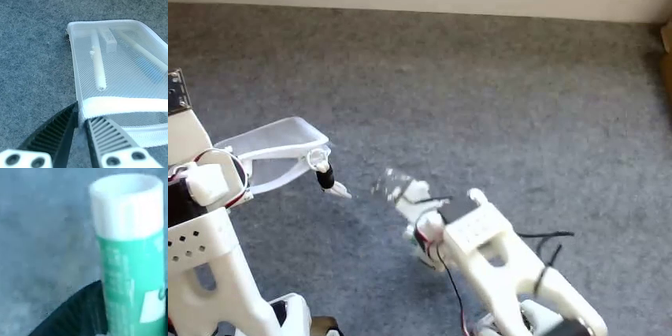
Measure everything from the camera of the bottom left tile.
<question>Depth comparison between the surface at (36, 198) and the glue stick @ (130, 275): which is farther?</question>
<answer>surface at (36, 198)</answer>
<question>Give the 3D distance separating the surface at (32, 303) and the glue stick @ (130, 275). (Unit: metres) Roughly is fine.</question>
<answer>0.07</answer>
<question>Where along the depth axis is the surface at (6, 219), counting from the camera (metres)? Roughly is fine.</question>
<answer>0.15</answer>
<question>What distance is the surface at (32, 303) from the camera at (metres)? Roughly is fine.</question>
<answer>0.16</answer>
